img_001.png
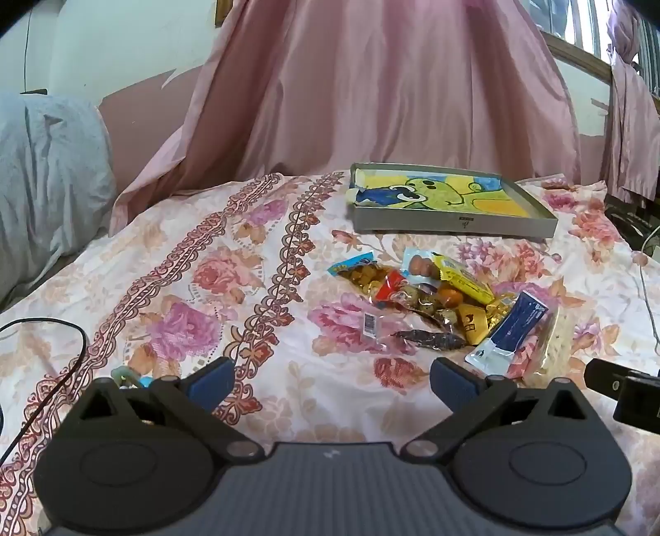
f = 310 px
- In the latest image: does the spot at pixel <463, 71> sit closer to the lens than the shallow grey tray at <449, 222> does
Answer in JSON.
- {"estimate": false}
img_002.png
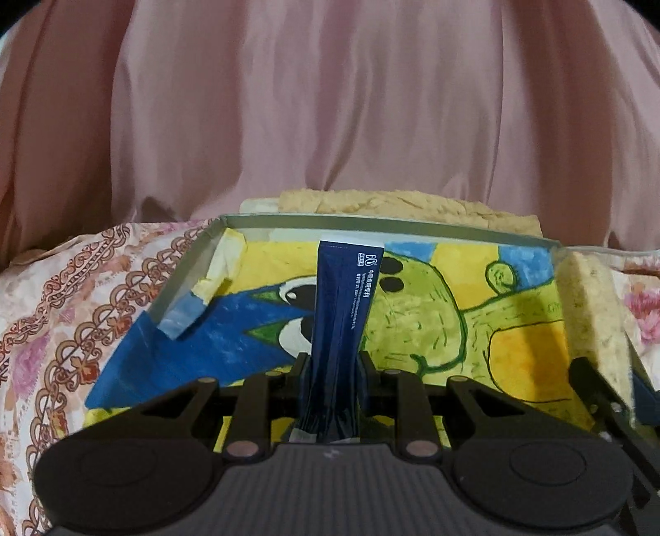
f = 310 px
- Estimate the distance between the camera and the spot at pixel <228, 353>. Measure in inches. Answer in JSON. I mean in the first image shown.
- {"estimate_in": 10.1}
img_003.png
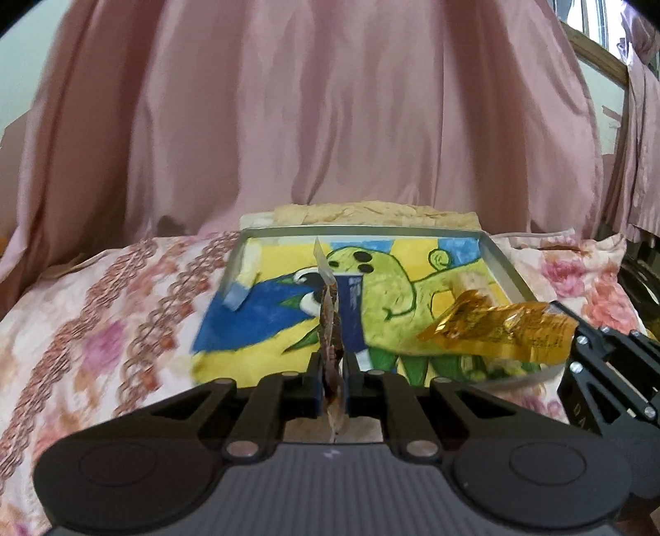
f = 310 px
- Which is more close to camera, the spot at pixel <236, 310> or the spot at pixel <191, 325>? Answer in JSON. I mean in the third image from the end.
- {"estimate": "spot at pixel <191, 325>"}
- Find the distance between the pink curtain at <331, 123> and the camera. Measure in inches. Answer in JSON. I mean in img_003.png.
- {"estimate_in": 19.0}
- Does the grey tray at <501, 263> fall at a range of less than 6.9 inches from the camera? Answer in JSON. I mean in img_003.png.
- {"estimate": false}
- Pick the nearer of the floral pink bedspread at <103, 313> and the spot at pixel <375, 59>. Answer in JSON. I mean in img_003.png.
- {"estimate": "floral pink bedspread at <103, 313>"}
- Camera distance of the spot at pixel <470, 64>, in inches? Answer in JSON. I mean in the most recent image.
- {"estimate_in": 16.4}
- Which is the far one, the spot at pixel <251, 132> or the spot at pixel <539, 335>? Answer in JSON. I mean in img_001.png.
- {"estimate": "spot at pixel <251, 132>"}
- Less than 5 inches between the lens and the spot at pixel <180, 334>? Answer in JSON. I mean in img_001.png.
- {"estimate": false}
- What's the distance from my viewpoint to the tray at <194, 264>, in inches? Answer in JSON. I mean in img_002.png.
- {"estimate_in": 9.2}
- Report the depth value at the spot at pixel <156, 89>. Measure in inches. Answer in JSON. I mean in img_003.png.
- {"estimate_in": 13.4}
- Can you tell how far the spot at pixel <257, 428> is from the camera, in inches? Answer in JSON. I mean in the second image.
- {"estimate_in": 2.6}
